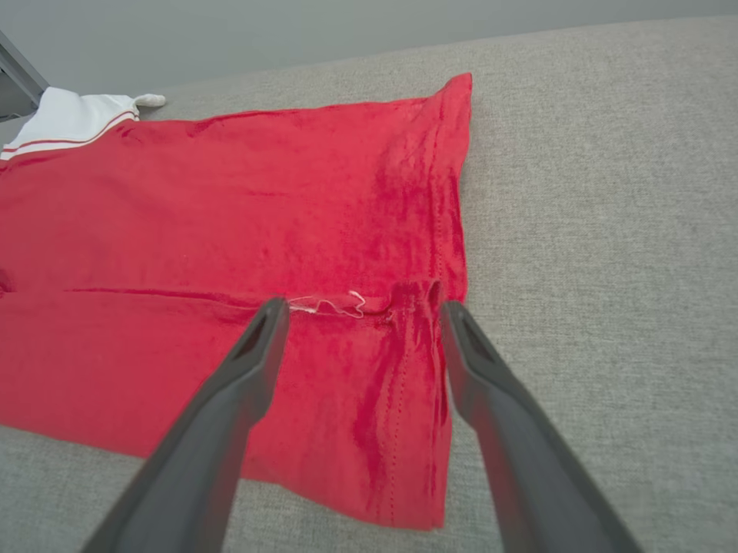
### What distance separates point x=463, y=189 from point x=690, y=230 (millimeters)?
106 mm

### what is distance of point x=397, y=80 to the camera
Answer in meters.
0.291 m

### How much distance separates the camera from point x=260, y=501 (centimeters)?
15.1 cm

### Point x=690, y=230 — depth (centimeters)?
17.7 cm

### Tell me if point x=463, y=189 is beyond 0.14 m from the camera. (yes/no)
yes

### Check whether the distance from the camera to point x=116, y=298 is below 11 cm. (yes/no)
no

